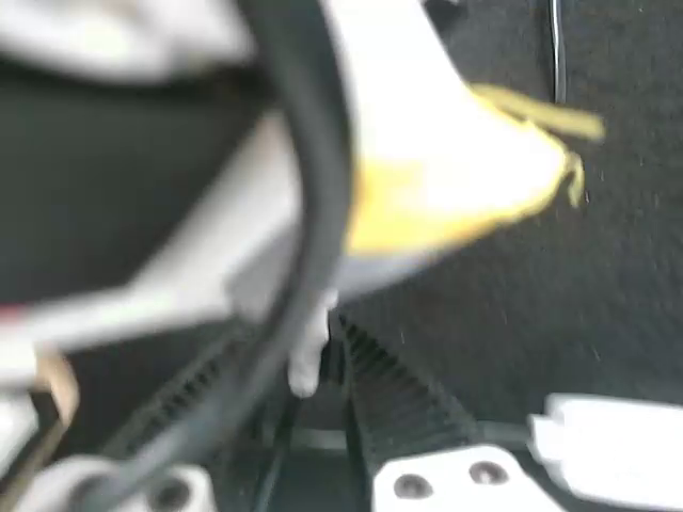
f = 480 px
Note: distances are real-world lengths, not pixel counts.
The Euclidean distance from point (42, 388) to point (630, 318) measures 21.3 centimetres.
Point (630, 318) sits 18.4 centimetres from the camera.
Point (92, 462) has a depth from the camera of 7.6 centimetres.
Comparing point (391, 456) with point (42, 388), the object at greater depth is point (42, 388).
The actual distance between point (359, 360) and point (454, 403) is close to 2.4 centimetres.
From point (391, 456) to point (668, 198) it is 17.6 centimetres.
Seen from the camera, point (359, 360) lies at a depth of 10.7 centimetres.
